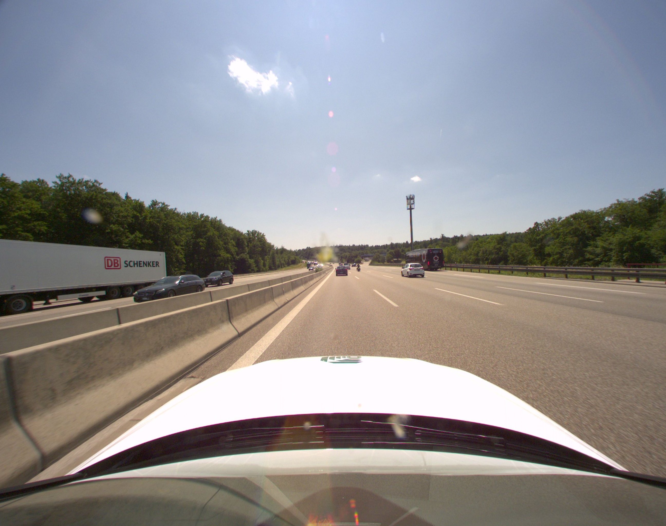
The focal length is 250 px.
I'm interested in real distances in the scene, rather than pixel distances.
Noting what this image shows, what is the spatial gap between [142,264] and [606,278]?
36.7 meters

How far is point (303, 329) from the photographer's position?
6263 mm

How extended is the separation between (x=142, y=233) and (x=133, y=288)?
48.4 meters

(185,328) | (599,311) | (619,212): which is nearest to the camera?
(185,328)

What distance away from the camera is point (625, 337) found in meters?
5.03

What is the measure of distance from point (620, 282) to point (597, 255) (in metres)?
90.7

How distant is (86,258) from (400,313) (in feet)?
70.9

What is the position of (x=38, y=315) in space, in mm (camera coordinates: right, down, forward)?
(-16613, 2963, 13832)

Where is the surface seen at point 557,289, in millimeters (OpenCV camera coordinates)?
(12052, 1511, 13677)

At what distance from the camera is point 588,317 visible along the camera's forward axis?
22.5 ft

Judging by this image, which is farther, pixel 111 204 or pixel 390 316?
pixel 111 204

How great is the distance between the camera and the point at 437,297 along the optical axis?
11824mm

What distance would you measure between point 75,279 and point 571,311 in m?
26.1

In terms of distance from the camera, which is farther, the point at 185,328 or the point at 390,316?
the point at 390,316

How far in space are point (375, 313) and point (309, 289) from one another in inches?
398

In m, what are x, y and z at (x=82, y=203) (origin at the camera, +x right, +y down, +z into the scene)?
(-51.80, -11.58, 50.50)

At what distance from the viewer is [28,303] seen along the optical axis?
13990mm

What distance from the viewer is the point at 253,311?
6.82 meters

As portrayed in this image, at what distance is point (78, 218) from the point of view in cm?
4961

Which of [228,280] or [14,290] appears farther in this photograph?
[228,280]

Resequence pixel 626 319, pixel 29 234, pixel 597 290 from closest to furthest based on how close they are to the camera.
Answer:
pixel 626 319
pixel 597 290
pixel 29 234

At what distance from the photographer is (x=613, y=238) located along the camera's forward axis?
254 feet

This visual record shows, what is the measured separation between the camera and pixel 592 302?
9.27m
